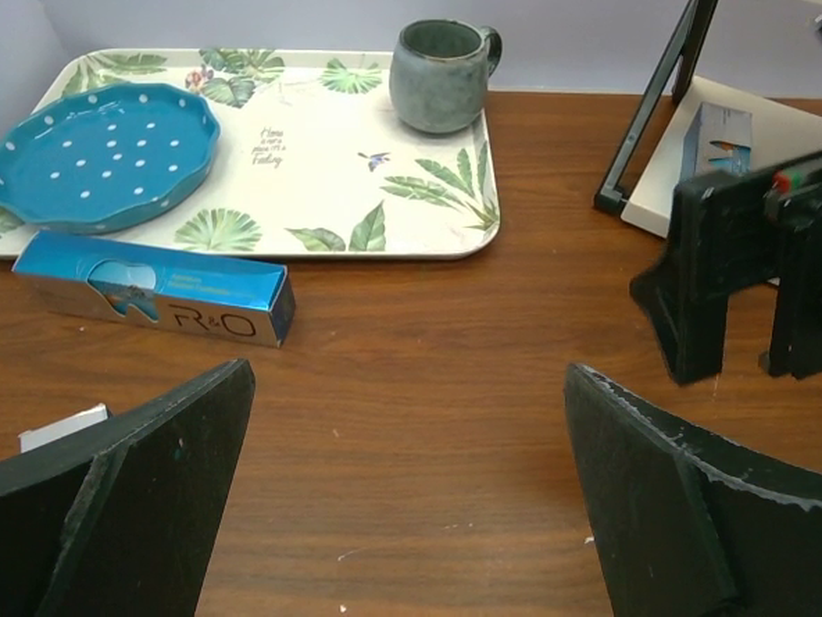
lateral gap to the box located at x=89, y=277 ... Left: 23 centimetres
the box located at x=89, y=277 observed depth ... 37 centimetres
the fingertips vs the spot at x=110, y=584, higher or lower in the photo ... Higher
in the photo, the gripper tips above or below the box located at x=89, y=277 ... Below
